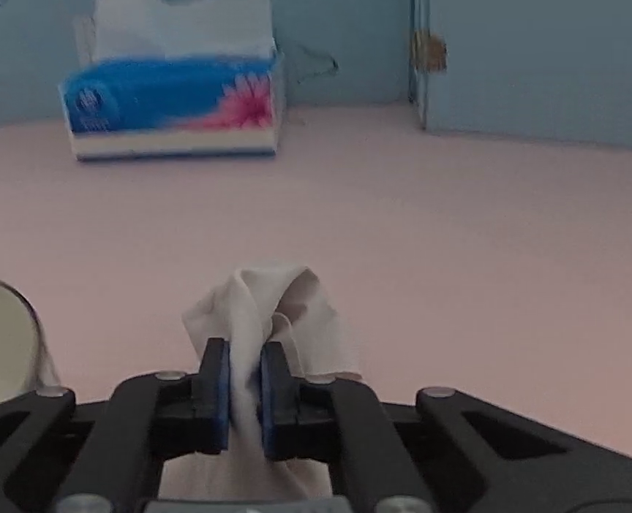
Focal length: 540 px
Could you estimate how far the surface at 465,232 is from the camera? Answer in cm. 29.4 cm
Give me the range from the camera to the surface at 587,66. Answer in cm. 35.3 cm
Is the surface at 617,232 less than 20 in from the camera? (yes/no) yes
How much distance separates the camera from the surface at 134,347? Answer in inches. 8.9 in
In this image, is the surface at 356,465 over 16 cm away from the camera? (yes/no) no
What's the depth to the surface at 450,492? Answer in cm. 7.5 cm
